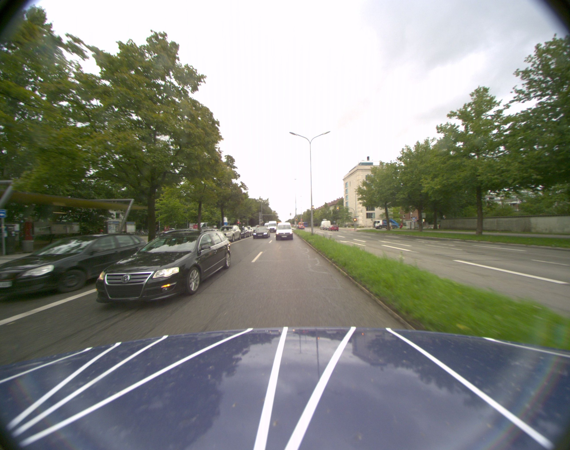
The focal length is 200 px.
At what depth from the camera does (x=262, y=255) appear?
36.4 feet

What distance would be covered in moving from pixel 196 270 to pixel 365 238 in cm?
1914

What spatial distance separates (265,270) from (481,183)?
20.6 m

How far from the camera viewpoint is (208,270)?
5.44 metres

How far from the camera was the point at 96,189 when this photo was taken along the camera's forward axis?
24.5 meters

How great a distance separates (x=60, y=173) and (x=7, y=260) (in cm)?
585

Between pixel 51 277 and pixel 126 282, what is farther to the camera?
pixel 51 277

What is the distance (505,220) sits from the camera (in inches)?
1050

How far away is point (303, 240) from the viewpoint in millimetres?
18414

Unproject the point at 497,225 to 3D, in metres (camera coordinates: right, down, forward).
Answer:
(29.29, -0.29, 27.74)

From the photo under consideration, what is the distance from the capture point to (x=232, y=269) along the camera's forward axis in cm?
784

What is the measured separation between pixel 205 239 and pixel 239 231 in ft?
56.2

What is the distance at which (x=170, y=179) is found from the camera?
14.1 meters

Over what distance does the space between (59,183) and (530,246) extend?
26.0m

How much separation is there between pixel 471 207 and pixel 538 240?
24.3 metres

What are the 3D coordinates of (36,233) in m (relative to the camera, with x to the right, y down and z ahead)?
(-21.65, 0.53, 17.33)

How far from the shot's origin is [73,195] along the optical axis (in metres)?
20.5

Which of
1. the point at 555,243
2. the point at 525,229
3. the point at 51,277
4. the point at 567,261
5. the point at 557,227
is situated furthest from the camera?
the point at 525,229

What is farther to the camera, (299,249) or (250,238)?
(250,238)

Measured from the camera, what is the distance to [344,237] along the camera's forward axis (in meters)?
22.8

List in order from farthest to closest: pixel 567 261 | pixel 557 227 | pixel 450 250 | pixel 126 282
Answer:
pixel 557 227, pixel 450 250, pixel 567 261, pixel 126 282

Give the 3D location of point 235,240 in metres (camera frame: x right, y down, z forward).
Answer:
(-5.23, 1.34, 20.55)

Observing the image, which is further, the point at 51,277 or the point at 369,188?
the point at 369,188
